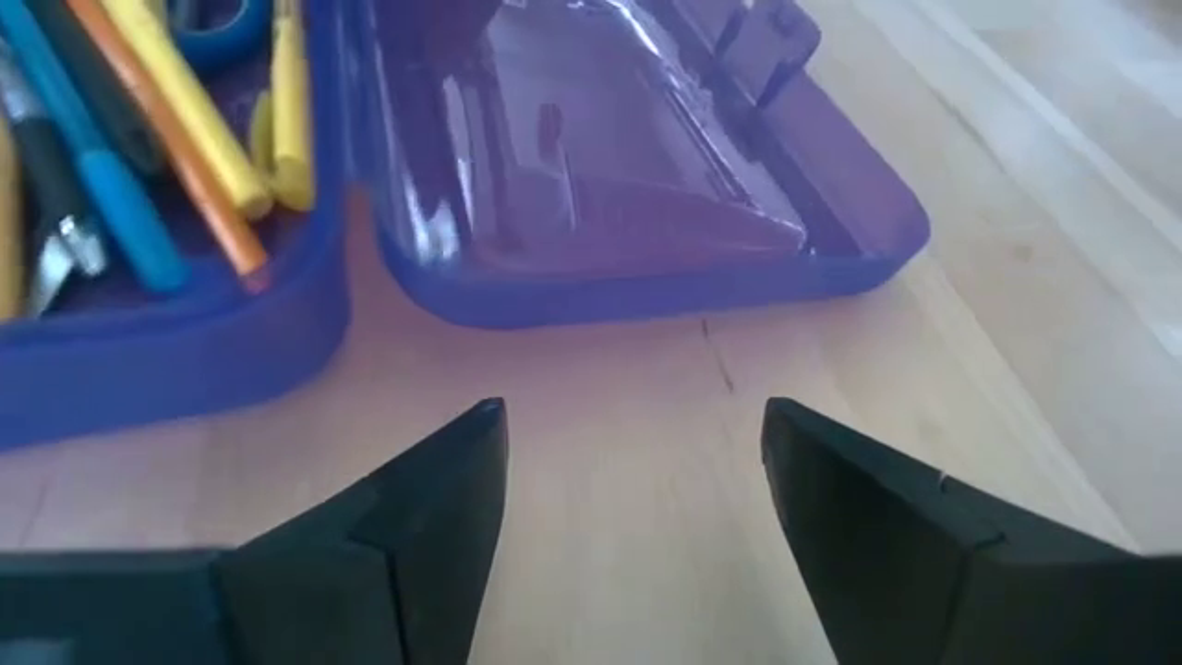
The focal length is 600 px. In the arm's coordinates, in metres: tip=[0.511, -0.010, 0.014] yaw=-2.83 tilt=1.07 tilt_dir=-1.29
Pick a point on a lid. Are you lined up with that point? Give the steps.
Lid: pixel (628, 205)
Spot straight below the gripper: (635, 481)
Offset right in the picture ≈ 0.001 m
Offset up in the picture ≈ 0.082 m
Picture right, in the arm's axes = (cos(yaw), sin(yaw)) = (cos(-2.83), sin(-2.83)) = (-0.952, -0.307)
Picture up, in the arm's axes = (-sin(yaw), cos(yaw)) = (0.307, -0.952)
Move = offset right × picture right + offset up × picture up = 0.001 × (-0.952, -0.307) + 0.082 × (0.307, -0.952) = (0.024, -0.078) m
Target = tip + move = (0.511, -0.010) + (0.024, -0.078) = (0.535, -0.088) m
Distance to move = √(0.024² + (-0.078)²) = 0.082 m
Lined up (within 0.02 m)? 0.082 ≥ 0.02, so no
